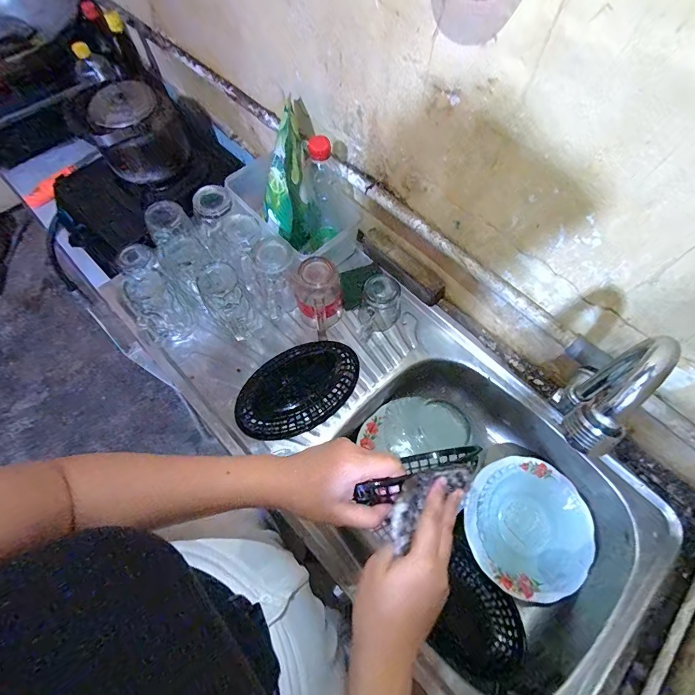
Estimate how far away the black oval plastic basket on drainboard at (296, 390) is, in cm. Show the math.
Endpoints: (238, 427), (357, 354)
Real span: about 22.7 cm
Apparent span = sqrt((357 - 238)^2 + (427 - 354)^2) = 140 px
Focal length: about 380 px
Depth = focal length * real span / apparent span = 380 * 22.7 / 140 = 61.6 cm
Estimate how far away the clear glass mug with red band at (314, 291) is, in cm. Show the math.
Endpoints: (309, 257), (324, 336)
Real span: about 13.6 cm
Apparent span = sqrt((324 - 309)^2 + (336 - 257)^2) = 80 px
Depth = focal length * real span / apparent span = 380 * 13.6 / 80 = 64.6 cm
